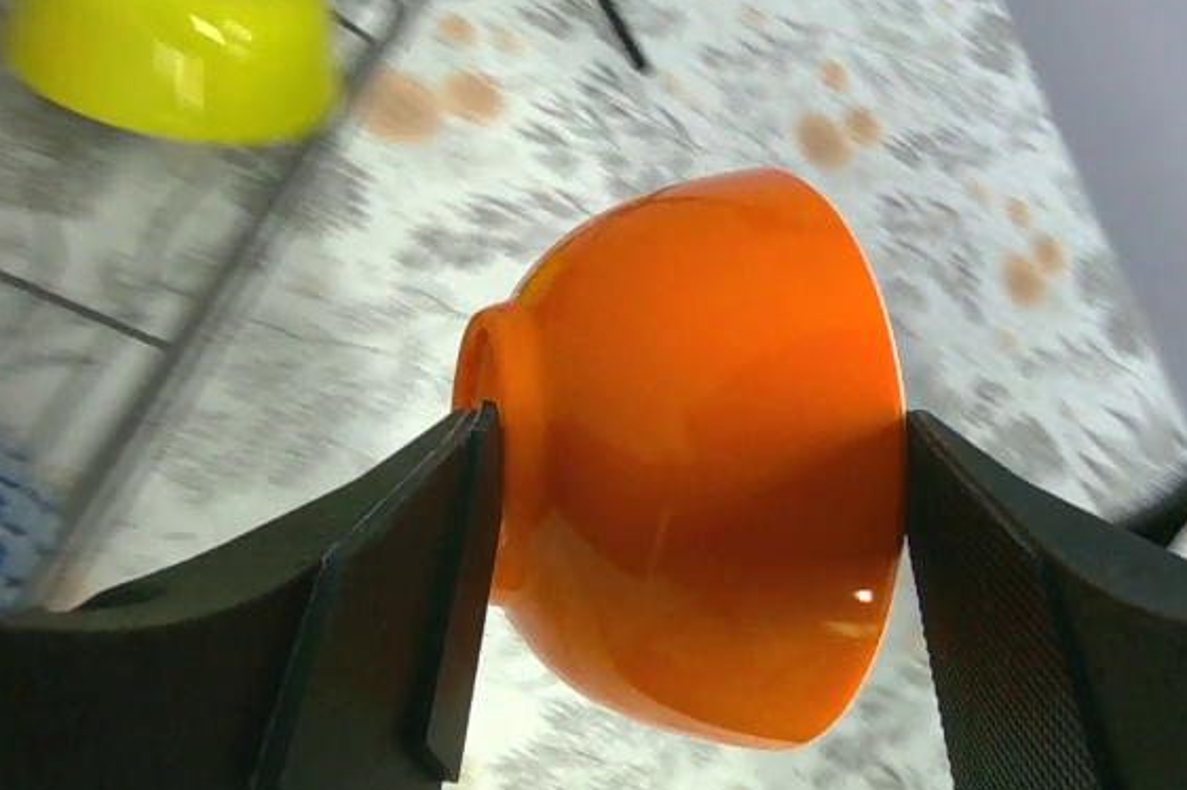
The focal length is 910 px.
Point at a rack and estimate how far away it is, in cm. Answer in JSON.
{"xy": [243, 275], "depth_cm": 38.3}
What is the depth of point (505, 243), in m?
0.448
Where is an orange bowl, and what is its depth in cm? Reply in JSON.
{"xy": [708, 446], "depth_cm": 13.0}
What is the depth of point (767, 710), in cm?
13.4
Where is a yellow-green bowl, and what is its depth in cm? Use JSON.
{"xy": [174, 20], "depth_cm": 29.8}
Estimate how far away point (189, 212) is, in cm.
37.9
